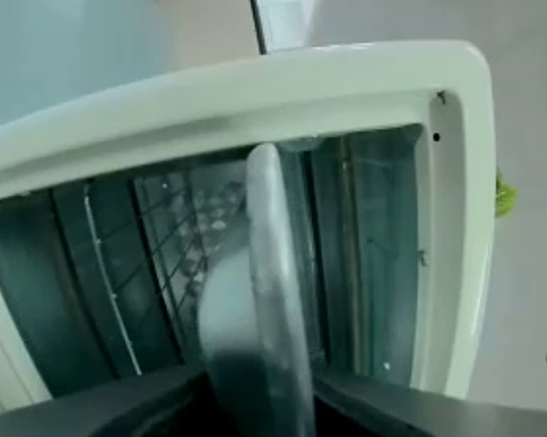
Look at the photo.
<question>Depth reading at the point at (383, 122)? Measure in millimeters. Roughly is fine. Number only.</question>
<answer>101</answer>
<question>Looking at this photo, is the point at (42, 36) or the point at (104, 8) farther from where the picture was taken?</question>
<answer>point at (104, 8)</answer>
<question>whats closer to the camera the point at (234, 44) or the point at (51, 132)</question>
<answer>point at (51, 132)</answer>
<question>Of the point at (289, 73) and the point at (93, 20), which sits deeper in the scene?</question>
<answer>point at (93, 20)</answer>
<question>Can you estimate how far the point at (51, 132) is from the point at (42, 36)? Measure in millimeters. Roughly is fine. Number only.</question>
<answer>227</answer>
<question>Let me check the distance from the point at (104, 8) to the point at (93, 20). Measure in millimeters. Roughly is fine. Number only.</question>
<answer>59</answer>
